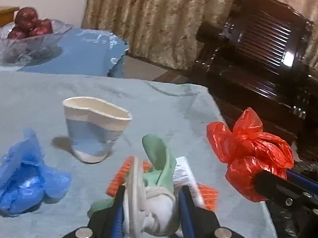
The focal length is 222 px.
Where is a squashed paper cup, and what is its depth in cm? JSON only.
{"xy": [94, 128], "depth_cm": 26.5}
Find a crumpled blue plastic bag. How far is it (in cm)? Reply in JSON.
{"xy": [24, 182], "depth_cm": 19.9}
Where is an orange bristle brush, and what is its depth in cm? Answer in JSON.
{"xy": [118, 176], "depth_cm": 26.5}
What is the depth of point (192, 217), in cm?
8.7
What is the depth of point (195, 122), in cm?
40.9
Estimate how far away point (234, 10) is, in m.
1.46
